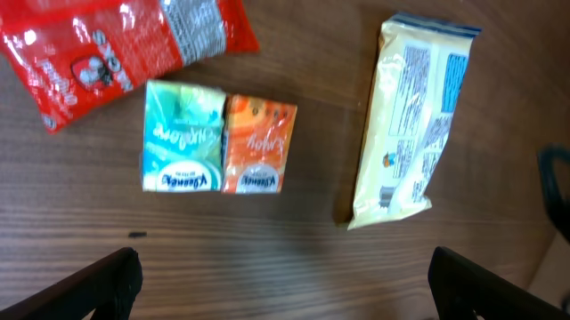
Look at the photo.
Operator: How far does the point at x=553, y=94 lie from the point of view of this shot (cm)? Number only.
Robot: 49.0
Operator: Determine whether the point at x=203, y=221 or the point at x=503, y=295 is closer to the camera.
Robot: point at x=503, y=295
Operator: Depth estimate for the point at x=62, y=259, please. Give it in cm. Number only.
Robot: 20.5
